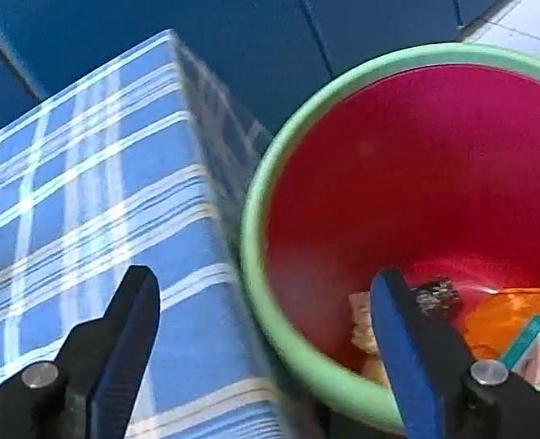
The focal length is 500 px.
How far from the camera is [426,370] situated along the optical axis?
0.273 ft

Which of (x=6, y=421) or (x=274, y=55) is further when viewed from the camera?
(x=274, y=55)

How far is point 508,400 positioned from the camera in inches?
2.85

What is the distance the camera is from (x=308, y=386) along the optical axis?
0.213m

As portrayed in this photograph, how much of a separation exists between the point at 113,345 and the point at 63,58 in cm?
70.0

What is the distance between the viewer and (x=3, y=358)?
0.270 meters

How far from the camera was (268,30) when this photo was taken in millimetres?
834

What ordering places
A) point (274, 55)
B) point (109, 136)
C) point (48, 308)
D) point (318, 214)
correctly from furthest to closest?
point (274, 55) > point (109, 136) > point (318, 214) > point (48, 308)

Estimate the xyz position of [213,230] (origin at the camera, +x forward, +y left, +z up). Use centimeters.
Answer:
(27.3, 3.1, -0.6)

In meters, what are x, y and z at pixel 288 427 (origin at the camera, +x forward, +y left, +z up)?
(0.196, -0.008, -0.087)

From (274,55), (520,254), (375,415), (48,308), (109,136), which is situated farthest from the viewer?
(274,55)

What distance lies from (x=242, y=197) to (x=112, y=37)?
1.585ft

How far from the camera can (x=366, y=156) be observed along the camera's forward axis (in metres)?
0.356

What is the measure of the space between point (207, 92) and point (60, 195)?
18.7 cm

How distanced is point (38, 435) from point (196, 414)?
146 millimetres

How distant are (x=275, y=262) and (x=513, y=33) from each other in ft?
3.596

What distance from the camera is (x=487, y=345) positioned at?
401mm

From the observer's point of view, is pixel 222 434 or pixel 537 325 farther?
pixel 537 325

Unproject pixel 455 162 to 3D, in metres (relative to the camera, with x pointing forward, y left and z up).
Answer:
(0.370, -0.146, 0.042)

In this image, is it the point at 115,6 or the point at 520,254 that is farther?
the point at 115,6

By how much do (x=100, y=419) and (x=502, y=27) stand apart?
4.257 feet

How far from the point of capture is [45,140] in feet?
1.397

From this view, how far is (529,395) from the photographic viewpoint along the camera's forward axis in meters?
0.073
